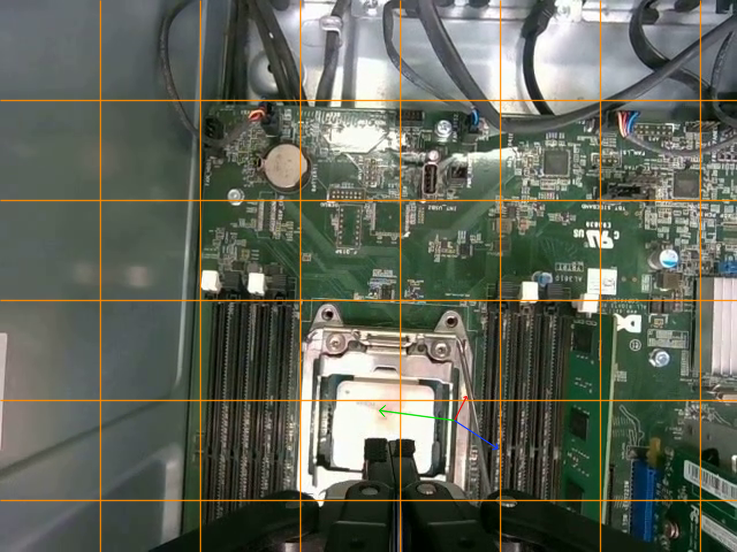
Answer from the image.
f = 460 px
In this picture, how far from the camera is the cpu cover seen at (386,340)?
Around 0.202 metres.

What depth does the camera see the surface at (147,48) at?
Around 0.166 metres.

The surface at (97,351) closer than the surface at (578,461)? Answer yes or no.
Yes.

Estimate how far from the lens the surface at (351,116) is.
Around 0.211 metres.

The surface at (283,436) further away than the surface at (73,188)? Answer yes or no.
Yes.

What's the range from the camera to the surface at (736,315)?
Around 0.190 metres.

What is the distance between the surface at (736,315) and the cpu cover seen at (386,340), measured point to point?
Around 0.148 metres.

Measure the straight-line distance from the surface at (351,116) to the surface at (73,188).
Around 0.122 metres.

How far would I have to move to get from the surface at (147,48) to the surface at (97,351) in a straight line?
Around 0.110 metres.

